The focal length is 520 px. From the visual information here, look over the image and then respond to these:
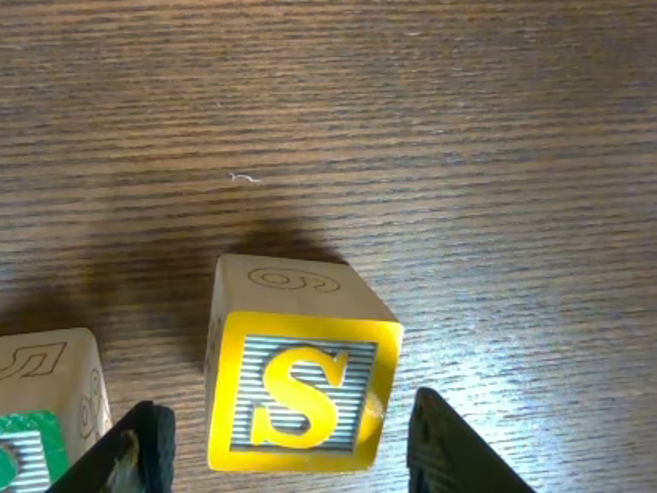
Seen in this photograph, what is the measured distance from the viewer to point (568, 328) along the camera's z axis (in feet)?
0.445

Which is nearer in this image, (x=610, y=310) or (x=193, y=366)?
(x=193, y=366)

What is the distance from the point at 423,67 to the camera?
110 millimetres

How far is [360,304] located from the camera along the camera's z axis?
9.2 cm

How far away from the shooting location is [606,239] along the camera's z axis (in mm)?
131

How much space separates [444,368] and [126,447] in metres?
0.083

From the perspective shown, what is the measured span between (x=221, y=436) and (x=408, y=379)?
0.057 metres

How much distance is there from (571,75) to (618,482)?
0.371 ft

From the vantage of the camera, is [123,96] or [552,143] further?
[552,143]

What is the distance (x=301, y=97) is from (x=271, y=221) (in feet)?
0.087

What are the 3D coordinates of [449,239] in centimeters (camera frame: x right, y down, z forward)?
(2.7, -0.2, 12.2)

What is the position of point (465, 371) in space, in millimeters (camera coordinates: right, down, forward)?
(33, 31, 132)

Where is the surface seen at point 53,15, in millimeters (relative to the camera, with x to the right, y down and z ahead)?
(-52, -44, 91)

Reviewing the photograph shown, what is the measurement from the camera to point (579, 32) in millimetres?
116

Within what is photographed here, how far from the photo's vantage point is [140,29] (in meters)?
0.095

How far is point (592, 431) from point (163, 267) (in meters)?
0.122

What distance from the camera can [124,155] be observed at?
0.100m

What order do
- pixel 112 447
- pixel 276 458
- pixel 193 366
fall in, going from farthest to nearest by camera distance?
pixel 193 366 → pixel 276 458 → pixel 112 447

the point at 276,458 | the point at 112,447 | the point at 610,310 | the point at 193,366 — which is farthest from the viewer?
the point at 610,310

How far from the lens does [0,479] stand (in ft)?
0.261

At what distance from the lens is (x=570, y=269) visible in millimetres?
131

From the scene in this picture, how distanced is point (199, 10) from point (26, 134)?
42 millimetres

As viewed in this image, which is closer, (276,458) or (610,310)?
(276,458)
